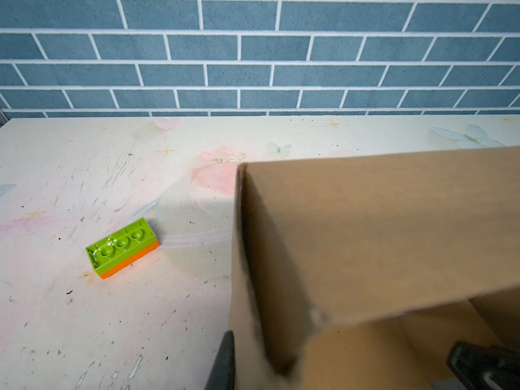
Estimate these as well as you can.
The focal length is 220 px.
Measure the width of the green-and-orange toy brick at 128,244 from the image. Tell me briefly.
About 38 millimeters across.
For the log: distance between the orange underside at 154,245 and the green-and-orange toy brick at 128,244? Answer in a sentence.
I'd say 27 millimeters.
